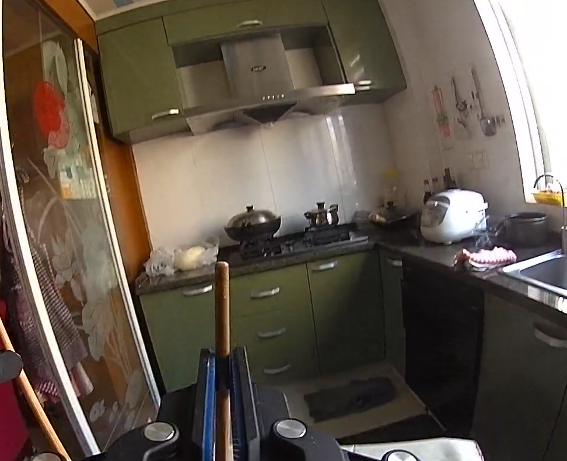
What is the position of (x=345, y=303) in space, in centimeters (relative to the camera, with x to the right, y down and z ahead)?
(33.3, 37.8, 186.5)

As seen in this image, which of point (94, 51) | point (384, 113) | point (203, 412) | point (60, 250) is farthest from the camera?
point (384, 113)

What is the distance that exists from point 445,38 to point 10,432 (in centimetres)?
264.5

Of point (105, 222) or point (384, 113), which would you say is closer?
point (105, 222)

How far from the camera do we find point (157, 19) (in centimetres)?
174.0

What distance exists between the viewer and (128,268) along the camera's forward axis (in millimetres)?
1700

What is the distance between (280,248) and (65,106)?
129.9 centimetres

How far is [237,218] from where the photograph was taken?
1985 millimetres

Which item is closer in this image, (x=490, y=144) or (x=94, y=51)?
(x=490, y=144)

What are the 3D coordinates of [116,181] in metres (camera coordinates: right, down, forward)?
(-0.880, -0.280, 1.770)

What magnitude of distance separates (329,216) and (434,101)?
944 millimetres

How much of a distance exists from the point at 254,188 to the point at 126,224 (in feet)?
2.784

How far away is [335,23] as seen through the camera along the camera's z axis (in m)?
1.902

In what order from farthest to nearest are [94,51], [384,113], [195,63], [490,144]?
[384,113], [195,63], [94,51], [490,144]

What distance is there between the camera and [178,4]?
1749mm

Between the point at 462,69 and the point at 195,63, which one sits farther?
the point at 195,63

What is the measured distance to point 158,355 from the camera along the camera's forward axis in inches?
69.17

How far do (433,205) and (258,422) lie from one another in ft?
5.363

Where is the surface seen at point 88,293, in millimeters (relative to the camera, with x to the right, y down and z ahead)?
(-726, 228, 1193)

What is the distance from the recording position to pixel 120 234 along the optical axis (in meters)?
1.670

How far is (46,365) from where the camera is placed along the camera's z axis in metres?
1.024

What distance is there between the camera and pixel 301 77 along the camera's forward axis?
2285 millimetres

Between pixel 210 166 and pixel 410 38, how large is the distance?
1.526 metres
